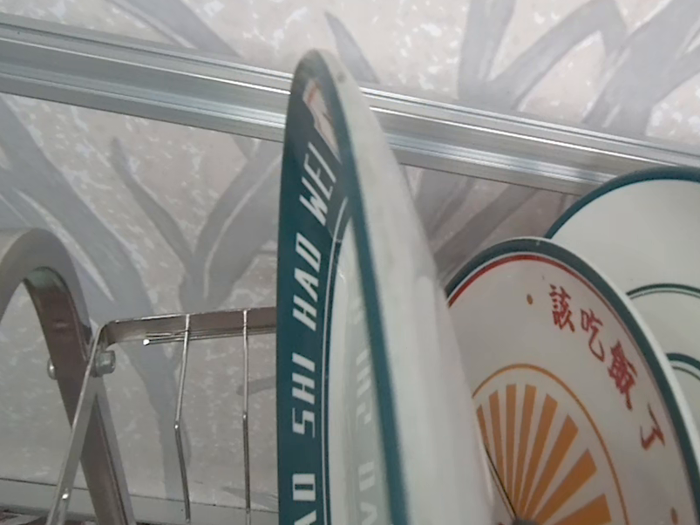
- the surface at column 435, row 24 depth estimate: 13 inches
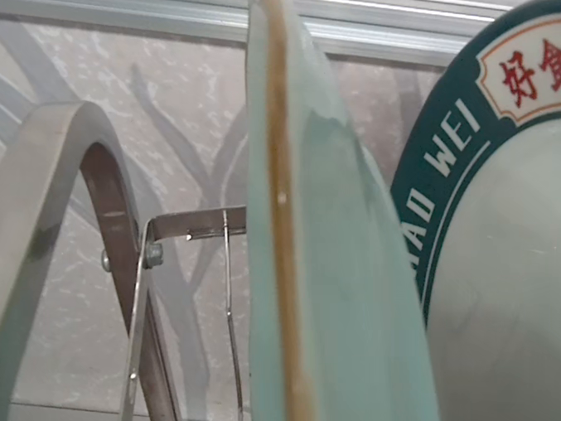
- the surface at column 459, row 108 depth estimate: 7 inches
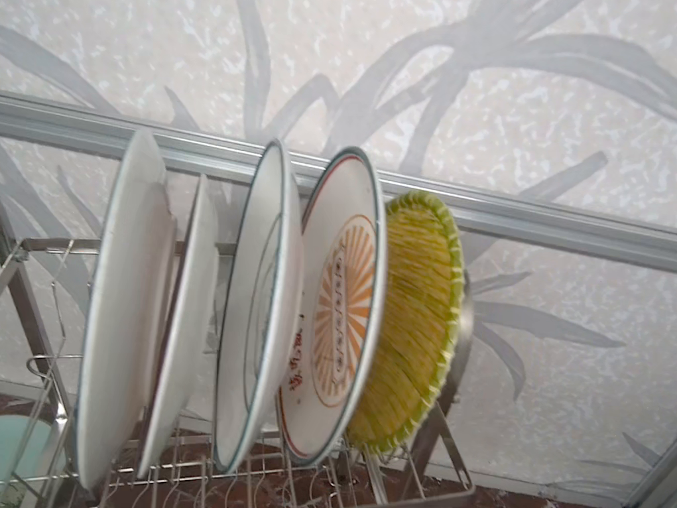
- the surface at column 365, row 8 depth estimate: 16 inches
